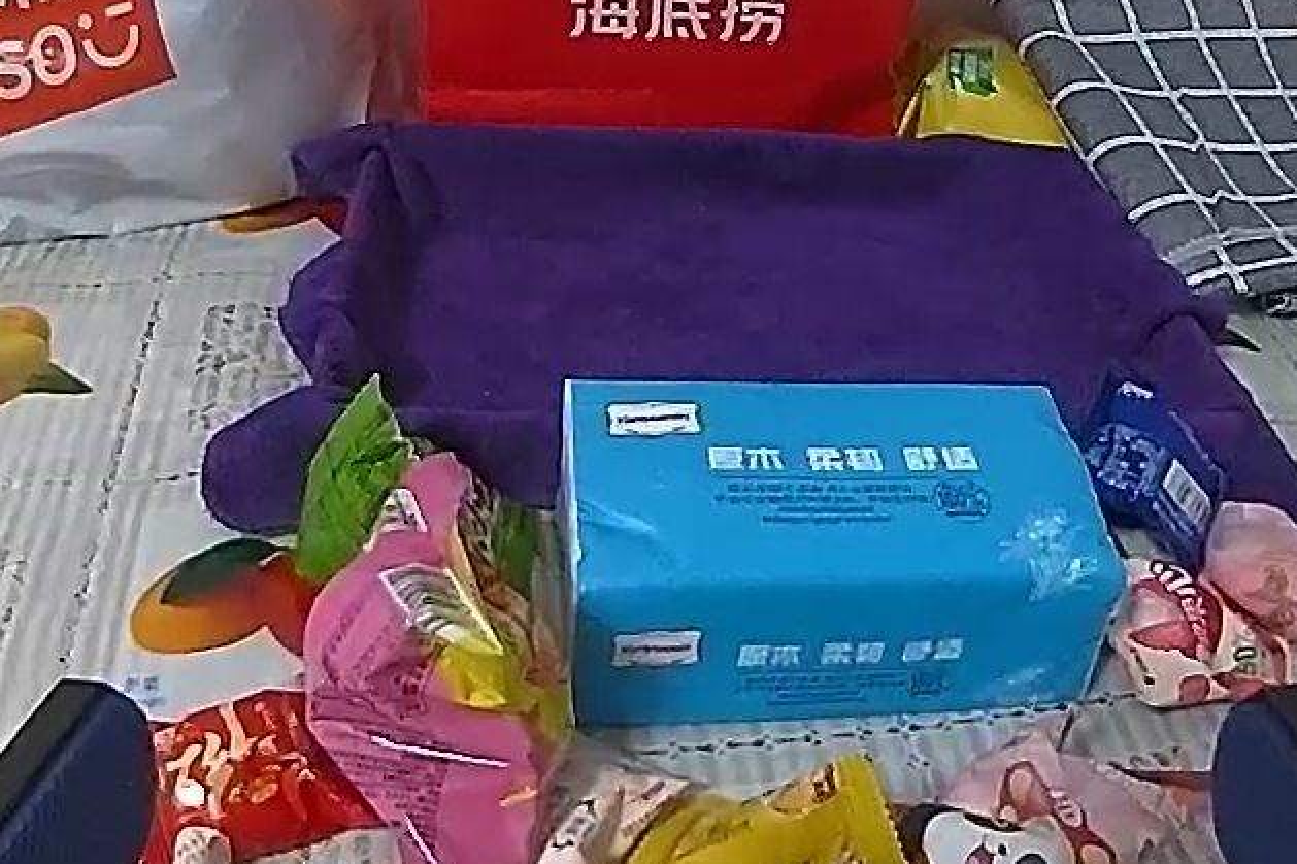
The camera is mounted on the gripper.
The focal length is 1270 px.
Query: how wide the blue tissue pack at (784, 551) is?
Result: About 99 millimeters
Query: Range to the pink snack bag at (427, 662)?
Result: About 277 millimeters
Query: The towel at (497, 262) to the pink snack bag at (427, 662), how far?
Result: About 272 millimeters
